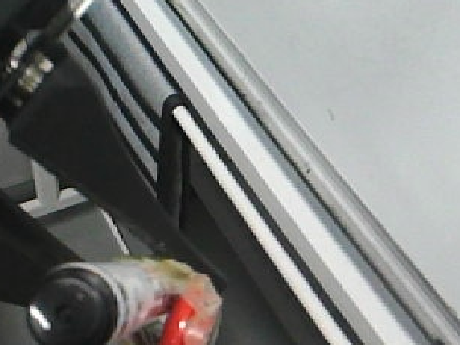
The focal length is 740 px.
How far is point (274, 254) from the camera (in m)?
0.46
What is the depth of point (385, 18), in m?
0.28
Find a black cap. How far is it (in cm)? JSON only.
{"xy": [71, 317], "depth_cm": 11.3}
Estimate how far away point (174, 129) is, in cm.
55.7
